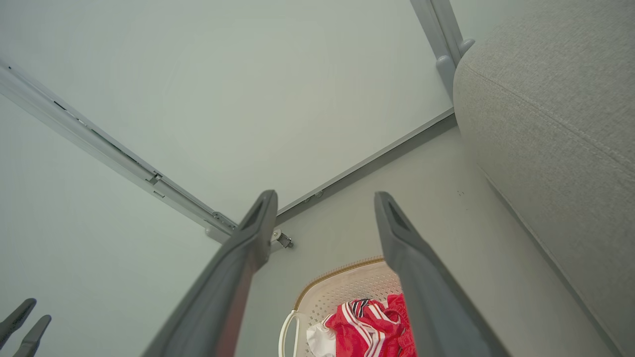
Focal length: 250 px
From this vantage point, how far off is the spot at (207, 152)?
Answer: 84cm
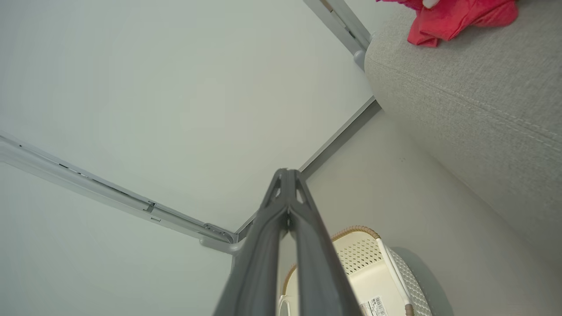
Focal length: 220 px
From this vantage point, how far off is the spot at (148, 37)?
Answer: 62cm
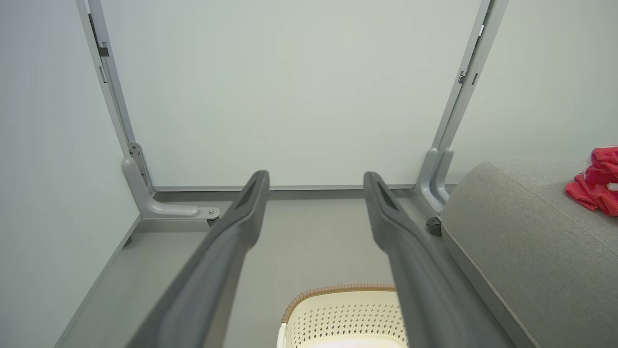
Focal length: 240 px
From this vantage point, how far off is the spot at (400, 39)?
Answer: 64cm
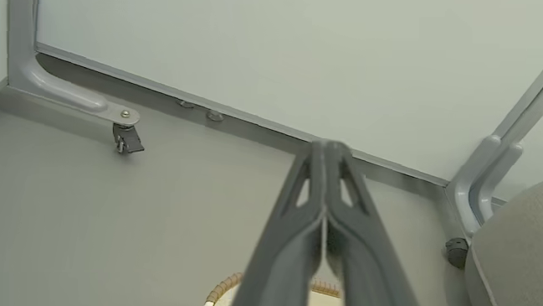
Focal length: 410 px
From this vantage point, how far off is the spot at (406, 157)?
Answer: 93cm
